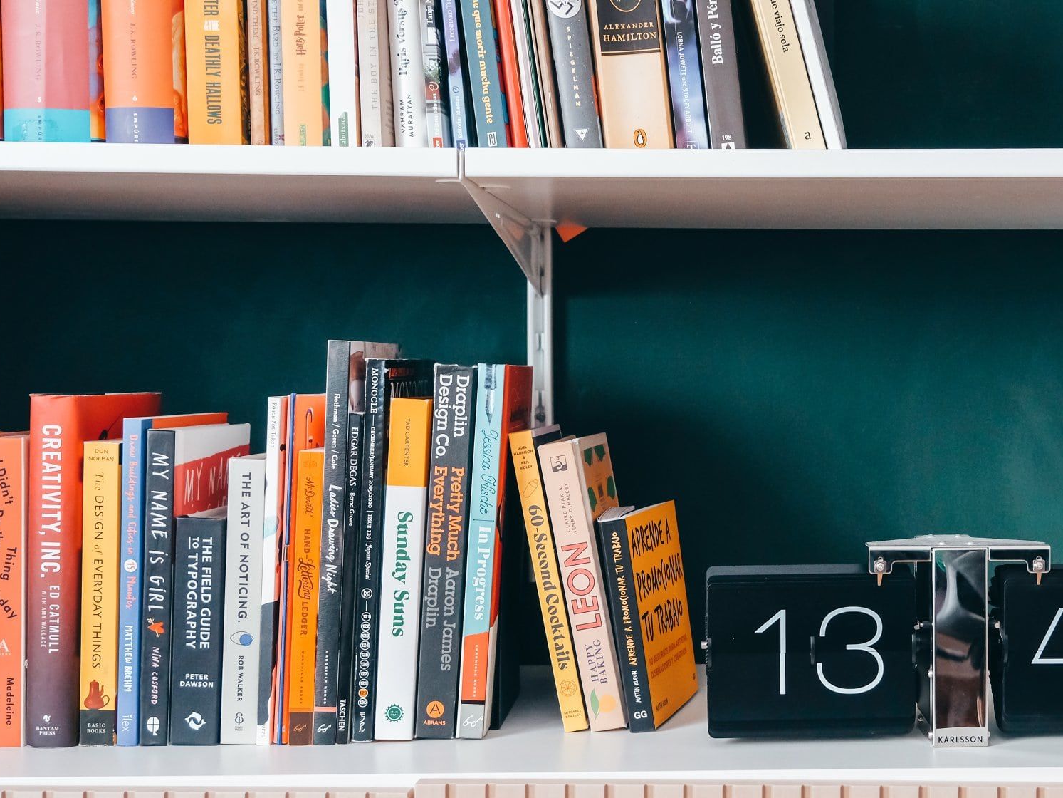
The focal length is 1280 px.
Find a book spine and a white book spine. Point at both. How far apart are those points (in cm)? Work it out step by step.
Book spine: at (367, 559), depth ≈ 88.4 cm
White book spine: at (271, 548), depth ≈ 88.4 cm
Offset in the image plane ≈ 6.7 cm
Depth offset = 88.4 - 88.4 = 0.0 cm
Straight-line distance = √(offset in the image plane² + depth offset²) = √(6.7² + 0.0²) = 6.7 cm
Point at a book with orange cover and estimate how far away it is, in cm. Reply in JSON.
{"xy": [62, 549], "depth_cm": 87.4}
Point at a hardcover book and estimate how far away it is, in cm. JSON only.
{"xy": [338, 522], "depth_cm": 87.8}
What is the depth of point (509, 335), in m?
1.11
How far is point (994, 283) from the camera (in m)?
1.11
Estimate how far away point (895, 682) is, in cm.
88.8
